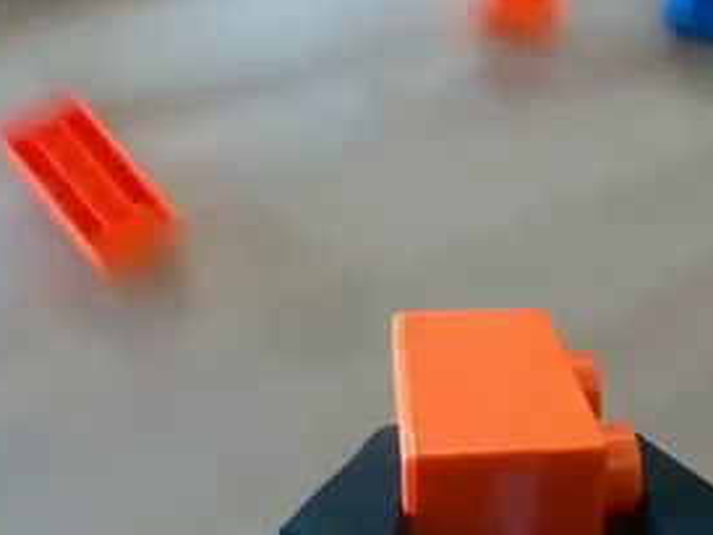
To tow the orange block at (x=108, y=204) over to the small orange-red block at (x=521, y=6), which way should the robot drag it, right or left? right
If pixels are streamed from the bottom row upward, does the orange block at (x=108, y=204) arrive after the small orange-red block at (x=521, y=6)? no
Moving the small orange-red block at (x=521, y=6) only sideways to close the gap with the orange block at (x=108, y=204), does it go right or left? left
